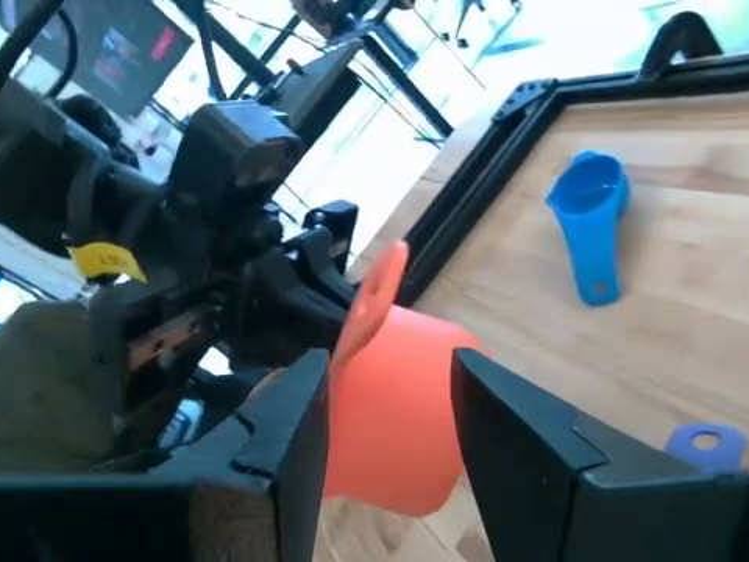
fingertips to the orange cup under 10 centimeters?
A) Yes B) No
A) Yes
